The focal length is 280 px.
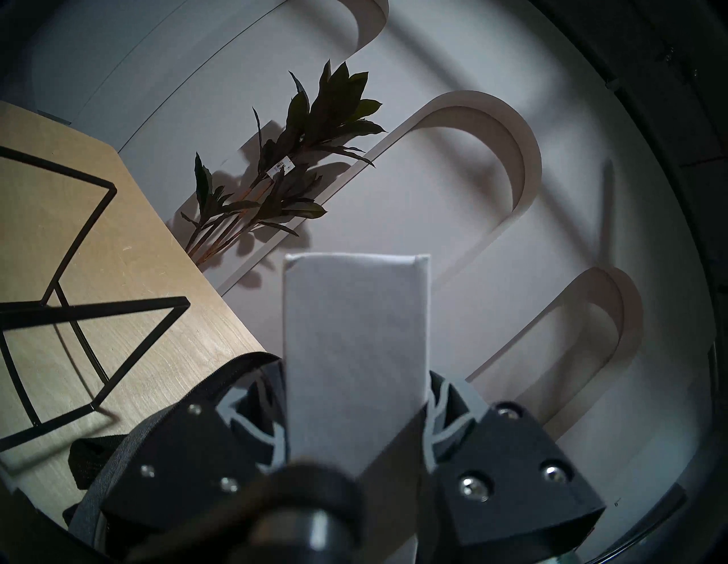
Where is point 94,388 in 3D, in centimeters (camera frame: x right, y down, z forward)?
(-22.2, 9.1, 19.0)

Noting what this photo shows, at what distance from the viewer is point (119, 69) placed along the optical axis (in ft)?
4.603

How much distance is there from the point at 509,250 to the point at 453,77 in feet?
3.315

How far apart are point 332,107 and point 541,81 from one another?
129.8cm

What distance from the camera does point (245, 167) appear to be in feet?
4.742

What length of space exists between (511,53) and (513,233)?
1.094 metres

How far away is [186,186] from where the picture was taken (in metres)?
1.625

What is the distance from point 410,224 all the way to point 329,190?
1.698 ft

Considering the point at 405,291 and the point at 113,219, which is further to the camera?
the point at 113,219

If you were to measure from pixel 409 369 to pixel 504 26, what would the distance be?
2216 mm

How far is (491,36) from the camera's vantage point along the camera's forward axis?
136.2 centimetres

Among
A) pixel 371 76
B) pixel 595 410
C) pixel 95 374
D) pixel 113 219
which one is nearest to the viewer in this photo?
pixel 95 374

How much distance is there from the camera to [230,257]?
1486 mm

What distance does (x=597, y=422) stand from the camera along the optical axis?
1.494 metres

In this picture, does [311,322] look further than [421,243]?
No

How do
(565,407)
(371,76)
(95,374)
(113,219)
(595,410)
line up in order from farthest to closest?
1. (565,407)
2. (595,410)
3. (371,76)
4. (113,219)
5. (95,374)

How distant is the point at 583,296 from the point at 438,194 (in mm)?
1177

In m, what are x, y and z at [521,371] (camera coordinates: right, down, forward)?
(1.061, 0.593, 1.685)

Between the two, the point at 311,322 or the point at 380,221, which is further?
the point at 380,221

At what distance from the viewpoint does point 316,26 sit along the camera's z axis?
60.78 inches

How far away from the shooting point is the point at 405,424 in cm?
8.4

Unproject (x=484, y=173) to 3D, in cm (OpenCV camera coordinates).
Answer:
(77.3, -64.9, 161.0)

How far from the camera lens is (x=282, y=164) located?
4.165 feet
